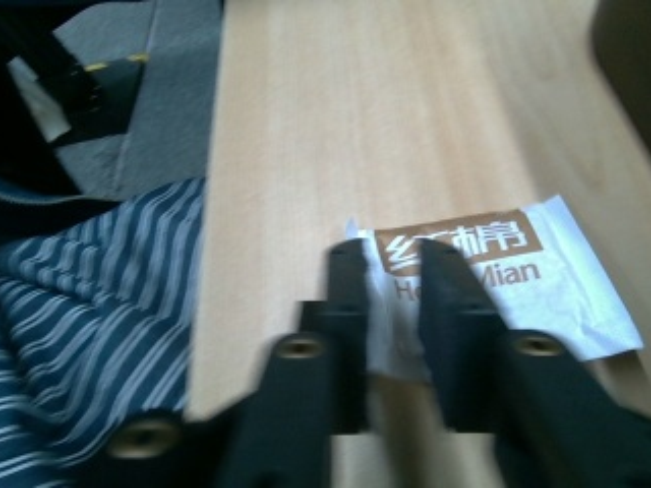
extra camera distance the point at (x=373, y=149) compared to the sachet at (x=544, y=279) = 4.0 centimeters.
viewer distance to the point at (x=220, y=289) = 14.0 centimeters.
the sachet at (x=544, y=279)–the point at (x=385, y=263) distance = 4.3 centimeters.
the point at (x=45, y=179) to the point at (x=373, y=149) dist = 30.4 centimeters.
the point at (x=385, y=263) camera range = 11.0 centimeters.
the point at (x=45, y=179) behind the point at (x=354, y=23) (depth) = 16.1 centimeters.
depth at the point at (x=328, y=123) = 16.4 centimeters.
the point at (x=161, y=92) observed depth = 125.7 centimeters.
